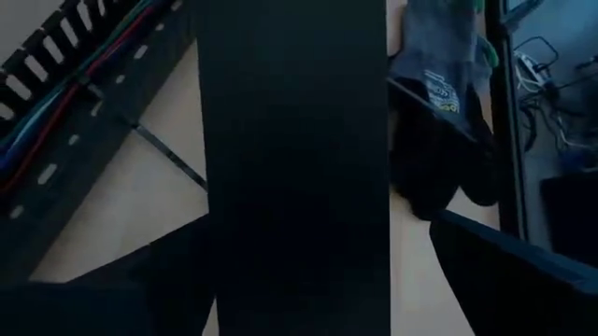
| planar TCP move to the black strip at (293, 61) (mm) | left by 13, up by 54 |
